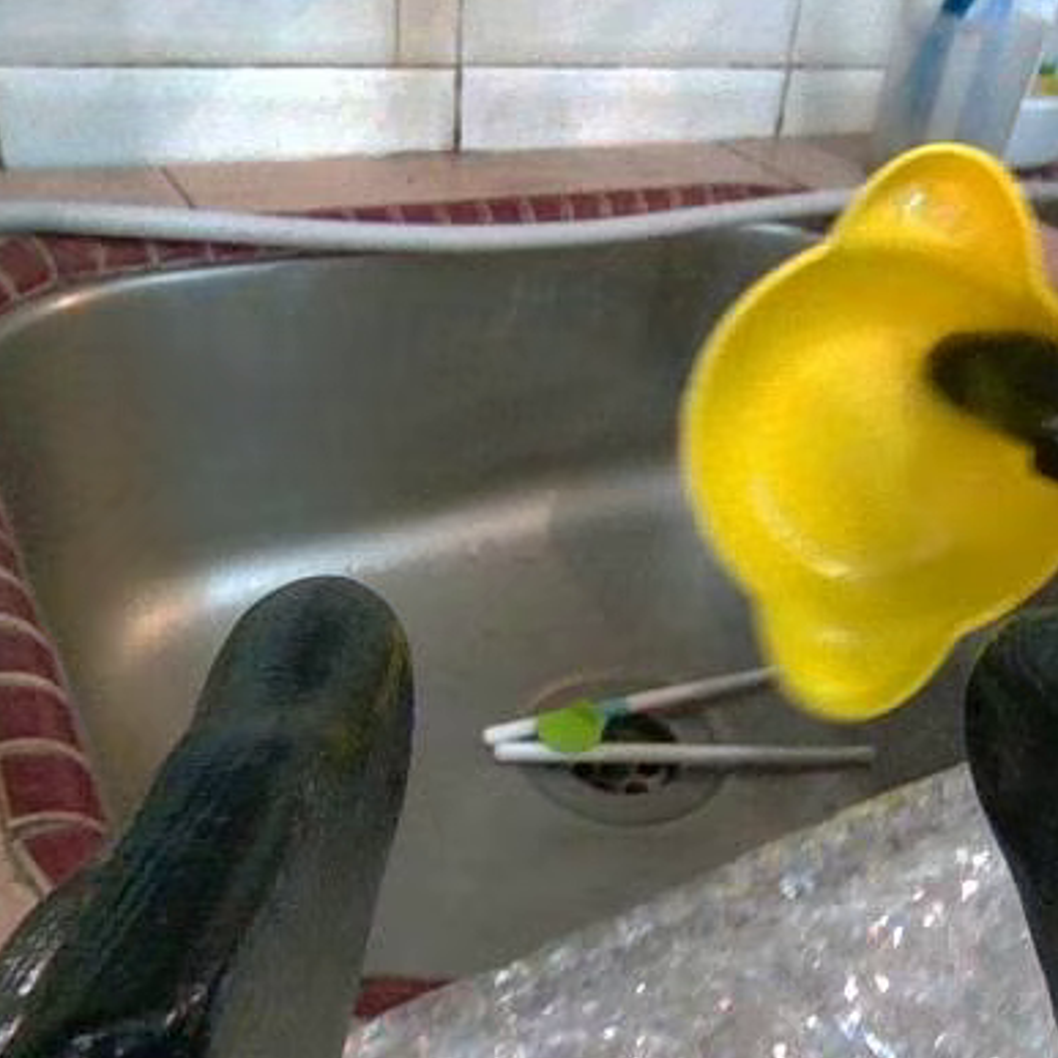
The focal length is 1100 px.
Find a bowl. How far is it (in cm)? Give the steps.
Pixel: (878, 471)
Opposite edges: (765, 277), (1033, 591)
Span in pixels = √((1033 - 765)² + (591 - 277)²) = 413 px
True span ≈ 10.5 cm
Depth = focal length · true span / span in pixels = 1100 · 10.5 / 413 = 28.0 cm
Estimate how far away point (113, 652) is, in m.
0.403
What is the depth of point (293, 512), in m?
0.471
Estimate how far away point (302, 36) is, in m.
0.457
